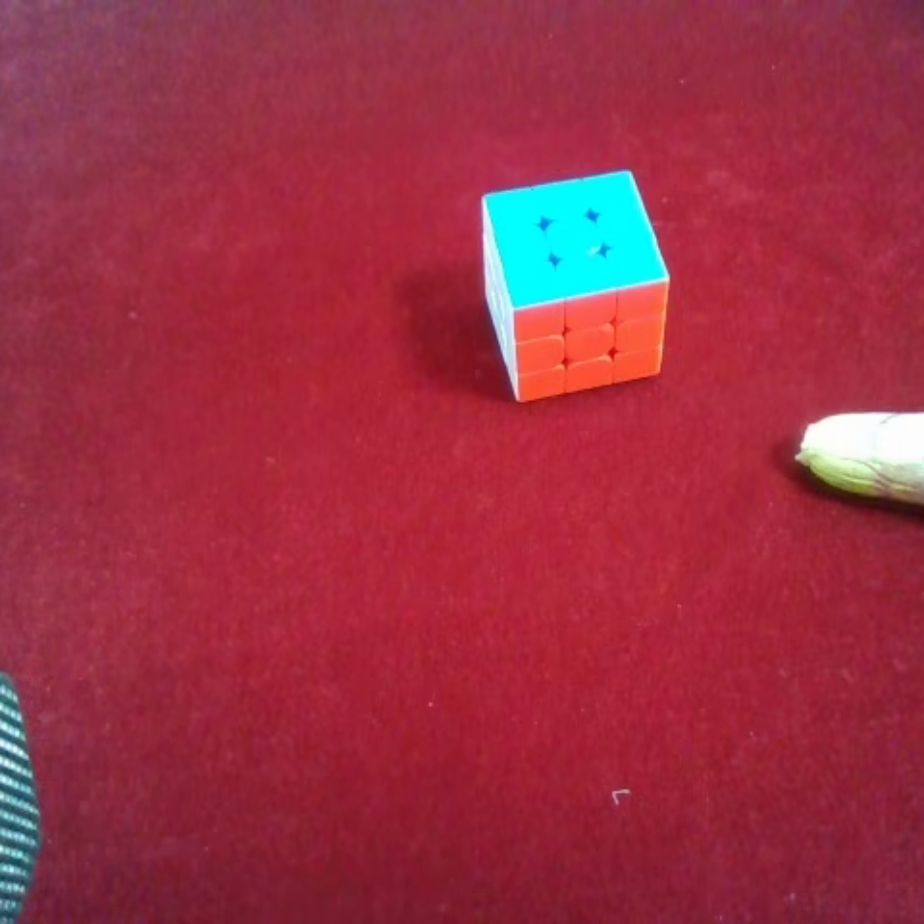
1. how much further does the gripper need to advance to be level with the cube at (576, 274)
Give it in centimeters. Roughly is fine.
30 cm or so.
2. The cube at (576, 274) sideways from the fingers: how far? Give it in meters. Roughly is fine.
About 0.03 m to the right, I think.
